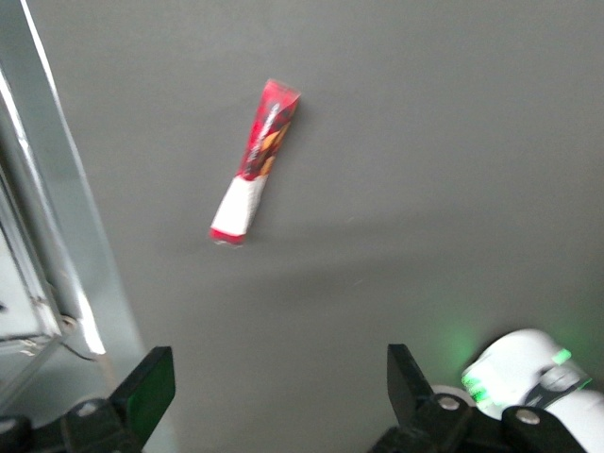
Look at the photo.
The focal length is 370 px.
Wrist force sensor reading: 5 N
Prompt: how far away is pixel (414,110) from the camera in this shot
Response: 21.3 inches.

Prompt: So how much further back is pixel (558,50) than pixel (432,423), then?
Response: 17.0 inches.

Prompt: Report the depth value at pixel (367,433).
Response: 28.9 inches.

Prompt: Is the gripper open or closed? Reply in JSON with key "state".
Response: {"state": "open"}

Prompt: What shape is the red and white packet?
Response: It is long and narrow, like a thin stick.

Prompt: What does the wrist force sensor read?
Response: The wrist force sensor reads 5 N.

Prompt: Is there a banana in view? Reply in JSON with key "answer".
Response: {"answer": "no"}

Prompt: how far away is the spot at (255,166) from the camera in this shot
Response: 17.7 inches.

